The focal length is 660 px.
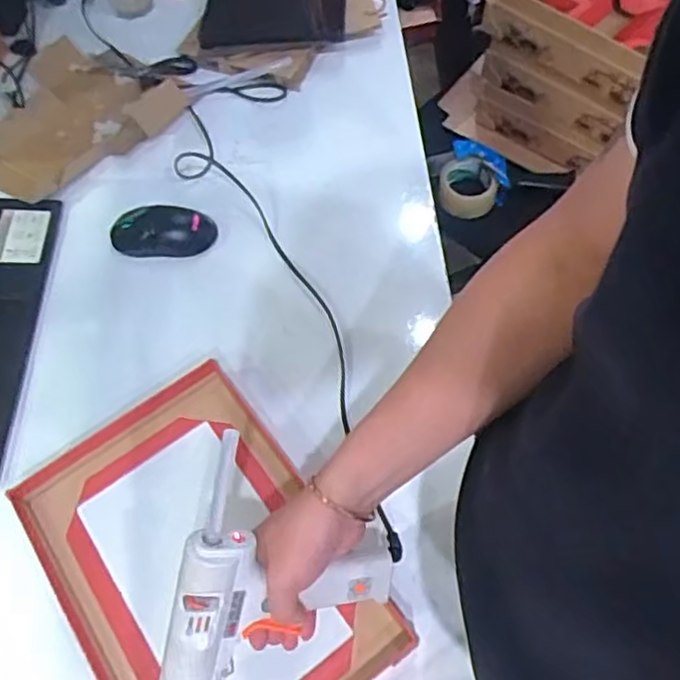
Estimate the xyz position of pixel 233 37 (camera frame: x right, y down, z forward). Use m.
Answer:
(-0.155, -0.440, 0.963)

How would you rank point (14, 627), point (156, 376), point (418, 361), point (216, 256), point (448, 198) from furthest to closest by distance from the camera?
point (448, 198) > point (216, 256) > point (156, 376) > point (14, 627) > point (418, 361)

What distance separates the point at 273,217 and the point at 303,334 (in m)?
0.153

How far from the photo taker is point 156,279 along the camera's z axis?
75.2 cm

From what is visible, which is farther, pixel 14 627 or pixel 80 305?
pixel 80 305

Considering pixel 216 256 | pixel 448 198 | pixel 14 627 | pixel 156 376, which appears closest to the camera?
pixel 14 627

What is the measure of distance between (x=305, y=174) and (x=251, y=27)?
0.993 ft

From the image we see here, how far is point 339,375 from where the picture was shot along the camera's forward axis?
68.4 cm

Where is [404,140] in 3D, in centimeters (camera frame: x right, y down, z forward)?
(8.6, -26.6, 88.1)

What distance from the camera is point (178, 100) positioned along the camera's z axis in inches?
34.18

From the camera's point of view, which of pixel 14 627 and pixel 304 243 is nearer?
pixel 14 627

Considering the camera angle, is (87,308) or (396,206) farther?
(396,206)

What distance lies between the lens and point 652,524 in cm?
23.1

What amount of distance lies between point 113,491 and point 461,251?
69.1 cm

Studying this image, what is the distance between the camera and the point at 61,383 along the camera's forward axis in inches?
26.58

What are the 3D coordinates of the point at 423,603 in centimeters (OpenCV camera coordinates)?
(7.2, 22.7, 56.9)

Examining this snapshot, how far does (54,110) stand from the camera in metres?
0.868

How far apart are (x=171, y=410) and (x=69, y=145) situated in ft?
1.413

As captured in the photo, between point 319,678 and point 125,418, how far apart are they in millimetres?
301

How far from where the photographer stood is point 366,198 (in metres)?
0.809

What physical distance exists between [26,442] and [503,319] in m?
0.483

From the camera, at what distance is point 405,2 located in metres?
1.031

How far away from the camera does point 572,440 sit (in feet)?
0.923
